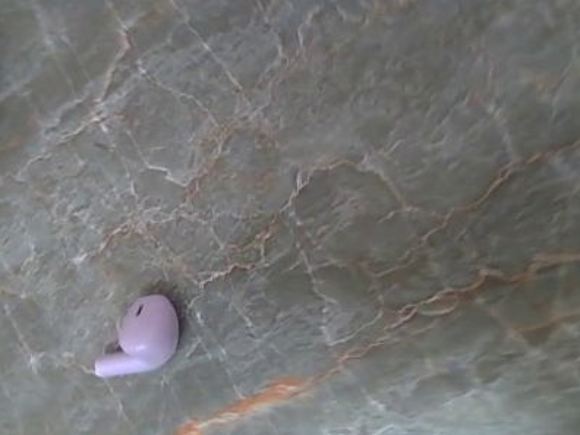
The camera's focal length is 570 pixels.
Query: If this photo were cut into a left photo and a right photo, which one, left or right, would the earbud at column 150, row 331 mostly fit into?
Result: Left
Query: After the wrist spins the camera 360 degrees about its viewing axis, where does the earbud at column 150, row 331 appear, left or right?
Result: Left
